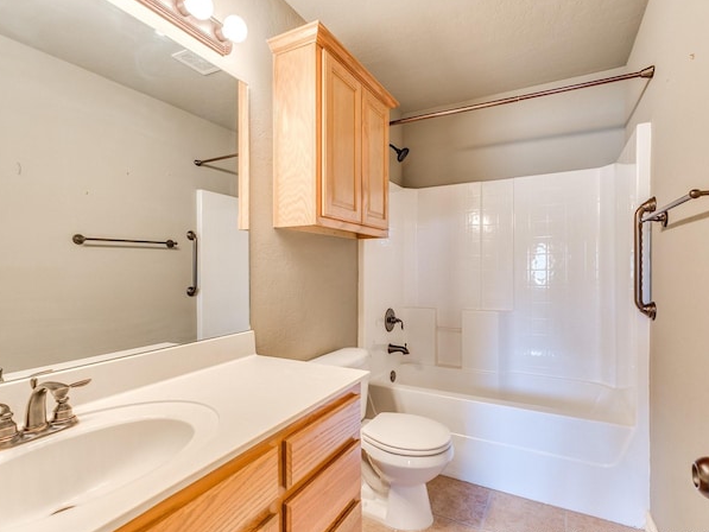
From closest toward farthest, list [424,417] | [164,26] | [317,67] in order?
[164,26] → [317,67] → [424,417]

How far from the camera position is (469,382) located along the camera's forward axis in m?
2.58

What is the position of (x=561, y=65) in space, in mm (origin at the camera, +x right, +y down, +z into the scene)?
(1387, -1340, 2337)

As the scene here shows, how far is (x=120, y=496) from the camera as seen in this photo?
56 centimetres

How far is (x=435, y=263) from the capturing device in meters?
2.84

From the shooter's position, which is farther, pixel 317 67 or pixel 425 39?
pixel 425 39

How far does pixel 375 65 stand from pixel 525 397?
2489 mm

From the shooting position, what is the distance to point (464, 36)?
2.02 m

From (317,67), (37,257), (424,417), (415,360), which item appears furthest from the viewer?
(415,360)

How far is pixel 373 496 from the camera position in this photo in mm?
1779

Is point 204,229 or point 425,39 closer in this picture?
point 204,229

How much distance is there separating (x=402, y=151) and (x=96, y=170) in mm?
2198

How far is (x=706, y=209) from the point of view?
1002 millimetres

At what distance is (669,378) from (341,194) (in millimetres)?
1500

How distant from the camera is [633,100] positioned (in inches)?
81.3

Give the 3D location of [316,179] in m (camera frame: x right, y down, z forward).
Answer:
(-0.15, -0.35, 1.45)

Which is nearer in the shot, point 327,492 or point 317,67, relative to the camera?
point 327,492

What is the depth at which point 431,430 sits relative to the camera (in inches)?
63.8

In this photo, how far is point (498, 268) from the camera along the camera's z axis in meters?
2.60

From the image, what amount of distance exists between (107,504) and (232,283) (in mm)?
931

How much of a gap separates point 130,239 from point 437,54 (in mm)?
2059

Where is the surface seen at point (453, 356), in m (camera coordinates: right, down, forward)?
(0.78, 0.71, 2.73)

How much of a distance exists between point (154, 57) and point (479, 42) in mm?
1773
